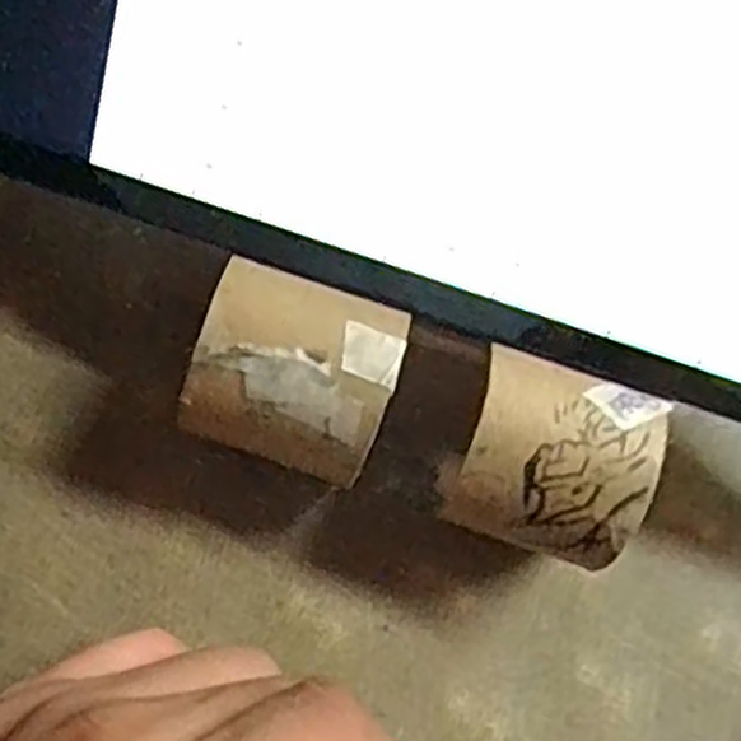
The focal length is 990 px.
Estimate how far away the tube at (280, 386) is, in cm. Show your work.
Endpoints: (196, 338), (387, 406)
True size ≈ 4.6 cm
Size in pixels = sqrt((387 - 196)^2 + (406 - 338)^2) = 203 px
Depth = focal length * true size / size in pixels = 990 * 4.6 / 203 = 22.4 cm
